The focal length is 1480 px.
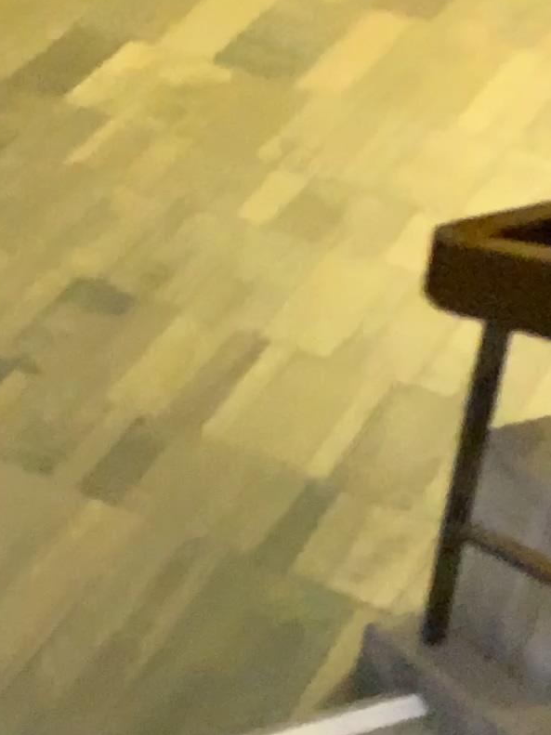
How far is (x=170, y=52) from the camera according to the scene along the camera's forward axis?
4.93 meters

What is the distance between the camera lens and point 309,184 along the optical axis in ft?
14.2

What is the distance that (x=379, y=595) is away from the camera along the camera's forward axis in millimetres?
3051

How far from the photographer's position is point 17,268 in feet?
12.8

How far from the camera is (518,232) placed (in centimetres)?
232

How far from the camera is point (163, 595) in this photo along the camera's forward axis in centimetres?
299

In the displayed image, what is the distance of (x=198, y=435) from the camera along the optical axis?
3406mm

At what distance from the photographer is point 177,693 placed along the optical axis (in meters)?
2.77

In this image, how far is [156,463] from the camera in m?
3.32
